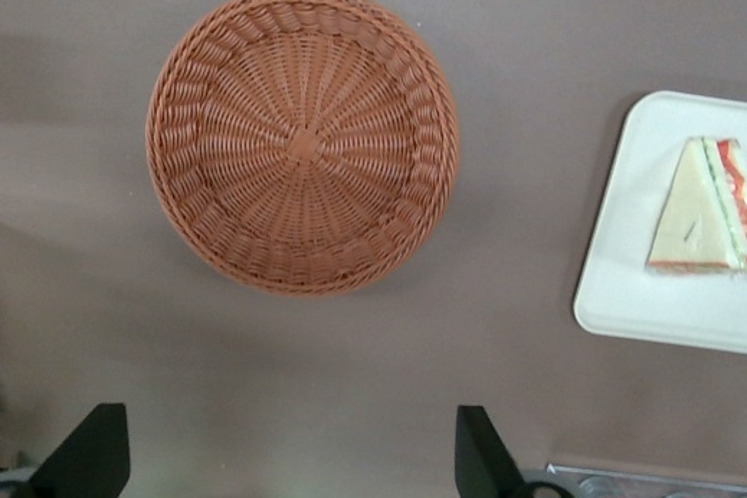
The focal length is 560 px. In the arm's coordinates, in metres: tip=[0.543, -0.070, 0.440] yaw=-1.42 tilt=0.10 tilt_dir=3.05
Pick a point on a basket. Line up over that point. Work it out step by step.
Basket: at (302, 138)
Going straight down, the gripper lands at: (333, 177)
Offset right in the picture ≈ -0.030 m
Offset up in the picture ≈ 0.039 m
Picture right, in the arm's axes = (cos(yaw), sin(yaw)) = (cos(-1.42), sin(-1.42)) = (0.150, -0.989)
Picture up, in the arm's axes = (-sin(yaw), cos(yaw)) = (0.989, 0.150)
Move = offset right × picture right + offset up × picture up = -0.030 × (0.150, -0.989) + 0.039 × (0.989, 0.150) = (0.034, 0.036) m
Target = tip + move = (0.543, -0.070) + (0.034, 0.036) = (0.577, -0.034) m
Length of the move = √(0.034² + 0.036²) = 0.050 m
Already lined up (within 0.02 m)? 0.050 ≥ 0.02, so no
